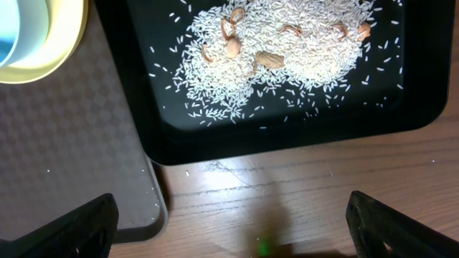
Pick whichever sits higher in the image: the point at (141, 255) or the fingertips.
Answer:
The fingertips are higher in the image.
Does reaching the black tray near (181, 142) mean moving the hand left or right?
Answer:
Left, judging by the image.
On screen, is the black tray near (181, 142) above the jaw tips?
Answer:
Yes.
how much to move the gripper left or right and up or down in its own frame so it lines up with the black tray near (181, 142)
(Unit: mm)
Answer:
It's 53 millimetres left and 53 millimetres down.
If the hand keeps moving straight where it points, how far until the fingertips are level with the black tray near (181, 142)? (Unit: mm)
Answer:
Still 161 millimetres.
